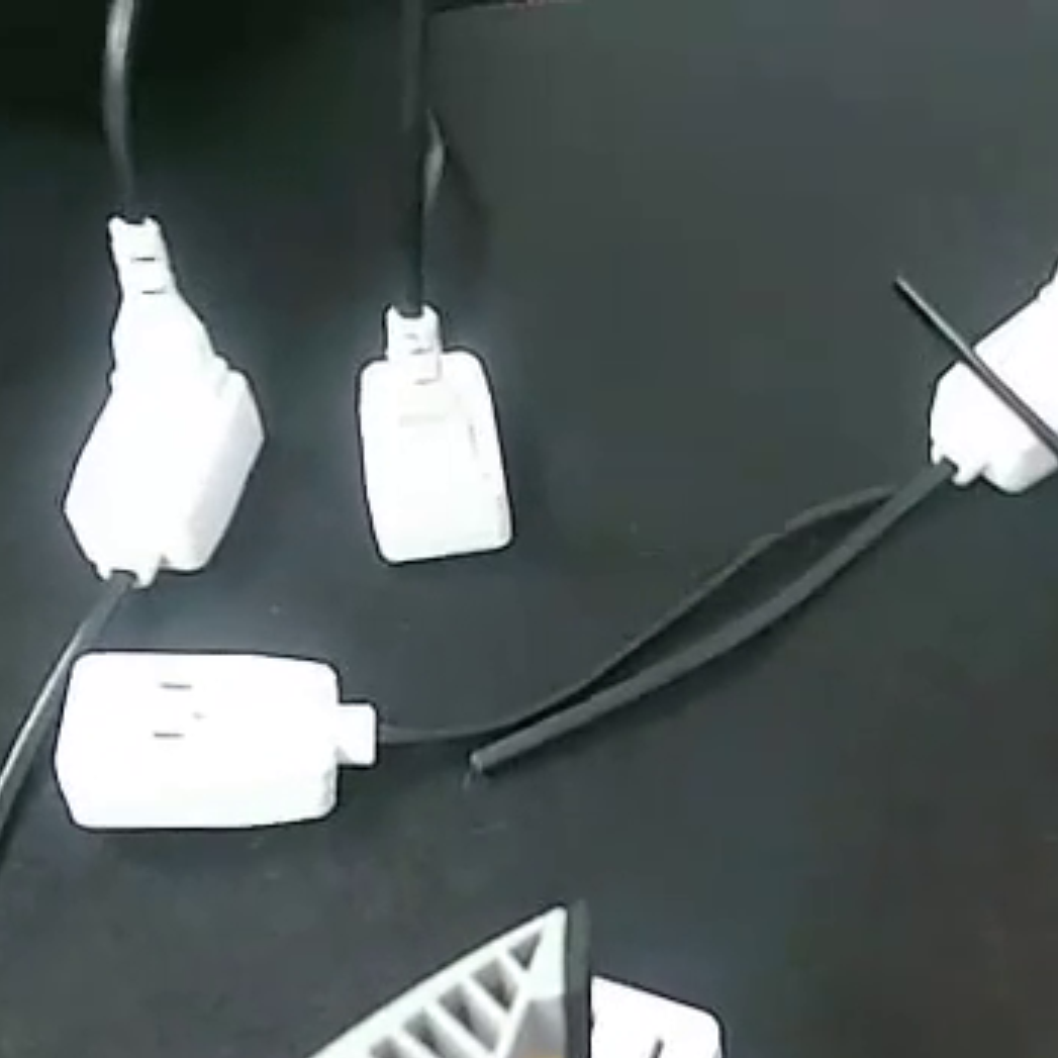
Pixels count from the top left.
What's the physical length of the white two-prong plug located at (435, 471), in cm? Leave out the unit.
5.1
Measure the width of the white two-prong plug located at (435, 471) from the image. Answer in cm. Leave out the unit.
3.0
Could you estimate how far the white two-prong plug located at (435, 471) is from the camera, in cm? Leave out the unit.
29.6
